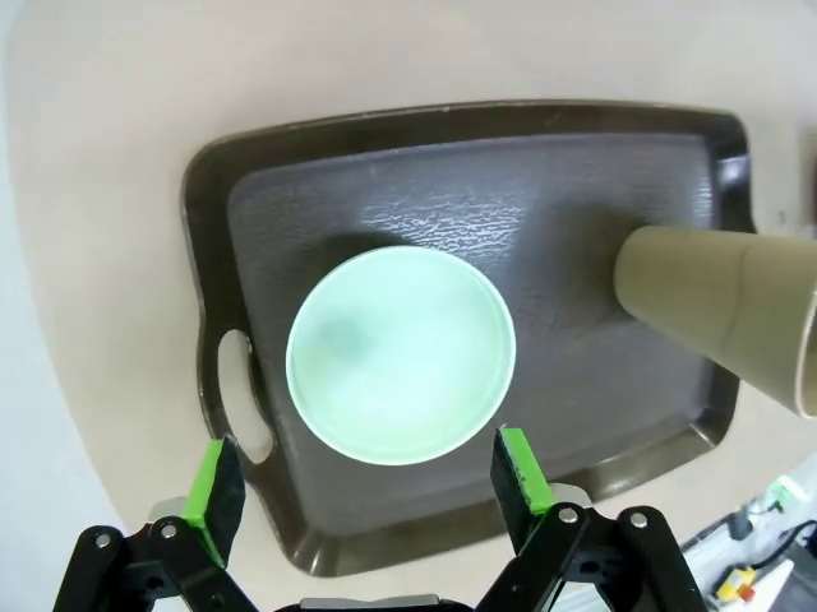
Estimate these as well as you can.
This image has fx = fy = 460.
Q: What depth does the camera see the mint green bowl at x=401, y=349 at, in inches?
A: about 10.4 inches
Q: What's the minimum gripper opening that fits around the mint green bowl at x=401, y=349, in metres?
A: about 0.115 metres
